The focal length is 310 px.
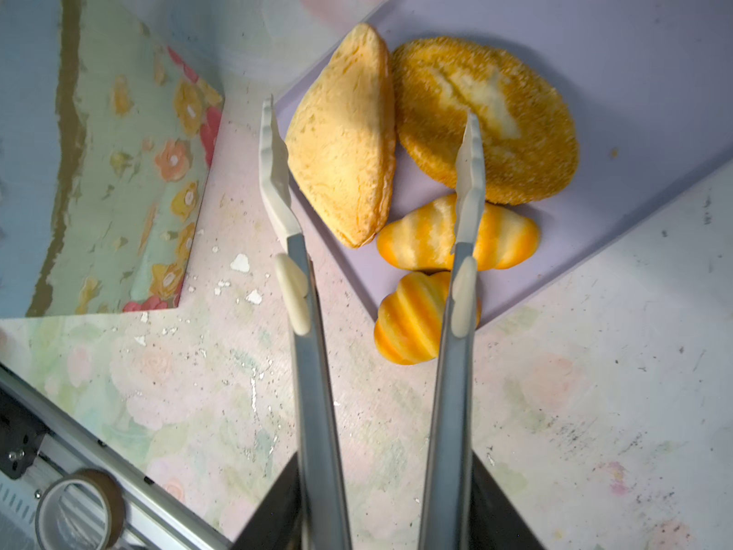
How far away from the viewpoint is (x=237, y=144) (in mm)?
321

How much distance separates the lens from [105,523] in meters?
0.351

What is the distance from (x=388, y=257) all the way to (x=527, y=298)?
120mm

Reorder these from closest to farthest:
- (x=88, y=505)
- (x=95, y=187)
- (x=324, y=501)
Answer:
(x=324, y=501), (x=95, y=187), (x=88, y=505)

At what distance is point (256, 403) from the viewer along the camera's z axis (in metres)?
0.316

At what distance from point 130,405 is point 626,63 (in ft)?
1.847

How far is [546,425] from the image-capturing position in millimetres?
261

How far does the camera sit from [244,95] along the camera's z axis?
1.046 ft

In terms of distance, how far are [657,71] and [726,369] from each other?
23.1 centimetres

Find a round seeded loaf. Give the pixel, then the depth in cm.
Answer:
(517, 142), 21.9 cm

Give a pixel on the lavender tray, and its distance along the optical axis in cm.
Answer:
[645,95], 24.6 cm

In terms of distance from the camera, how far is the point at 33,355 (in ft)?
1.224

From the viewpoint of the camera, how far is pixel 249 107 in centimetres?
31.8

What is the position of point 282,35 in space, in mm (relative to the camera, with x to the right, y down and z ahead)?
(-79, -215, 310)

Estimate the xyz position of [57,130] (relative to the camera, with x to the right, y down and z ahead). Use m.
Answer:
(-0.179, -0.078, 0.191)

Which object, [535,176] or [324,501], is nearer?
[324,501]

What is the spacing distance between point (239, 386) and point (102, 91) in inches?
9.70

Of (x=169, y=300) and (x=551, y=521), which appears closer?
(x=551, y=521)

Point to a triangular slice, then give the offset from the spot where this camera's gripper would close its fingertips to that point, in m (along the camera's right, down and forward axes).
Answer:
(345, 152), offset (-0.018, -0.143, 0.155)

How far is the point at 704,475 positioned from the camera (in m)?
0.236
